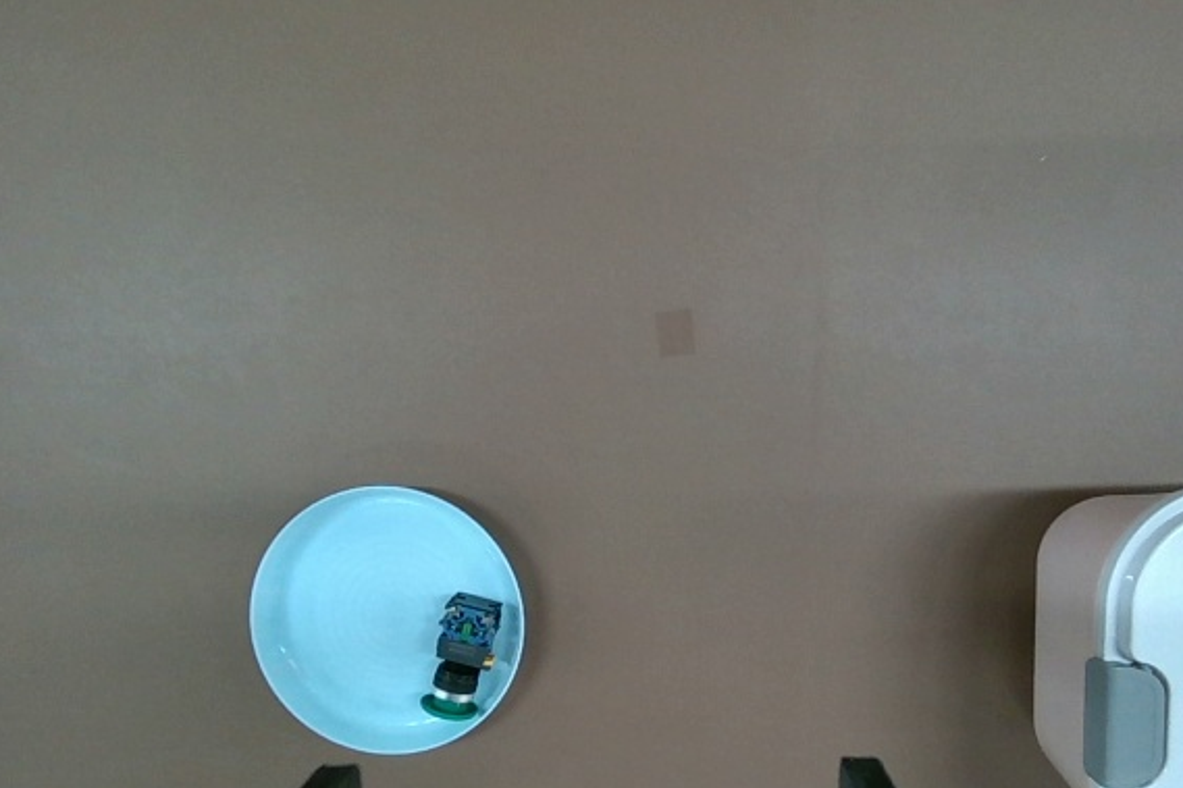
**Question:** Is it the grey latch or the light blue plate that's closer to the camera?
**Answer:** The grey latch

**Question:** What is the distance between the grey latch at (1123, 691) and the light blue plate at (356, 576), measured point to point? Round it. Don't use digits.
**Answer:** Forty-six centimetres

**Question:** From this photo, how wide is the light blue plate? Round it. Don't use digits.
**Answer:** Eighteen centimetres

